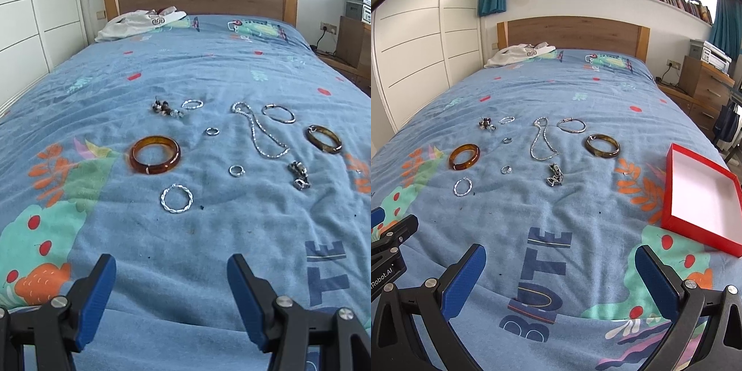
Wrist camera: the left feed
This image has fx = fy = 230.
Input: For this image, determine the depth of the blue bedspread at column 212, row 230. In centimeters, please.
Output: It's about 24.6 centimeters away.
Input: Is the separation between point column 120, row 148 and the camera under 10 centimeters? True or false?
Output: false
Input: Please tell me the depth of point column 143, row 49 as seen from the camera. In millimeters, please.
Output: Around 846 millimeters.
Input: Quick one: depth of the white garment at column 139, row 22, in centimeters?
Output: 118.1 centimeters, roughly.
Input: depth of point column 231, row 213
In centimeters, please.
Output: Looks like 26.1 centimeters.
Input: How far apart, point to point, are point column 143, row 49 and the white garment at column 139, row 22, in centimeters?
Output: They're about 60.4 centimeters apart.
